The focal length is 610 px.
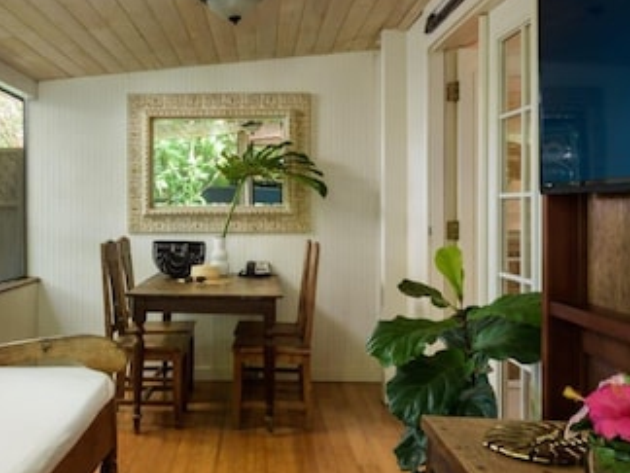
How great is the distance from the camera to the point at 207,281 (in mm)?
3724

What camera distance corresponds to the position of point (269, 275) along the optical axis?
415cm

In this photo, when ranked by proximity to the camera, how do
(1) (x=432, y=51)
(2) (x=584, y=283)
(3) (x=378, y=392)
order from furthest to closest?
(3) (x=378, y=392) → (1) (x=432, y=51) → (2) (x=584, y=283)

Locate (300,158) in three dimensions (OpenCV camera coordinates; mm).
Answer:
(-113, -539, 4218)

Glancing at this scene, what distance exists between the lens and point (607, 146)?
4.63 feet

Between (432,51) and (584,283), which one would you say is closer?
(584,283)

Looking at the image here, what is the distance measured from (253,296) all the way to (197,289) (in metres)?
0.37

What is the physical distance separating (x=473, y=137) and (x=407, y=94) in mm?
658

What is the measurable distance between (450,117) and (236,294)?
59.9 inches

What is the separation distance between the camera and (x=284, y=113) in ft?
14.1

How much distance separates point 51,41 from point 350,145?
2.10 m

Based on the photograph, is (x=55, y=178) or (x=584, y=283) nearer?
(x=584, y=283)

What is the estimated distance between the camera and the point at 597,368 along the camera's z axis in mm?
1638

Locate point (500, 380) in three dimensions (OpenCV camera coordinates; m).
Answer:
(0.76, 0.60, 2.69)

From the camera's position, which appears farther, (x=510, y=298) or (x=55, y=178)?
(x=55, y=178)

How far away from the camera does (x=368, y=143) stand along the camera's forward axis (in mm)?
4377

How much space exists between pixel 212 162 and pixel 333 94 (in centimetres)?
98

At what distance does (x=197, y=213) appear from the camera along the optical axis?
4.28 meters

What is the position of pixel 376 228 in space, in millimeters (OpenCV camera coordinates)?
(416, -58, 4398)

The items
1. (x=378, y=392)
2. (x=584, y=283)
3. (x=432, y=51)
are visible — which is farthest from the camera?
(x=378, y=392)

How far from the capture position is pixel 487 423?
4.91 ft

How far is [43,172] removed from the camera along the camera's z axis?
14.0 ft

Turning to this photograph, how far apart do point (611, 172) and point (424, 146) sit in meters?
2.14
